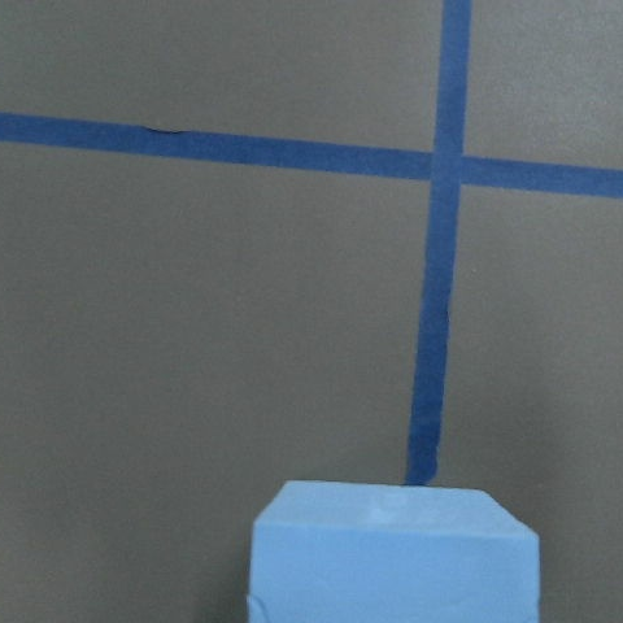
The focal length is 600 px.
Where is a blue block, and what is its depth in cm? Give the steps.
Position in the image: (344, 552)
Endpoints: (252, 552), (537, 552)
Size in the image = 537 − 252 = 285 px
True size ≈ 6.0 cm
Distance = focal length × true size ÷ size in the image = 600 × 6.0 ÷ 285 = 12.6 cm
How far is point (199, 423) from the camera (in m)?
0.188
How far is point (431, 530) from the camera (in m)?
0.127
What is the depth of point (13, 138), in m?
0.202
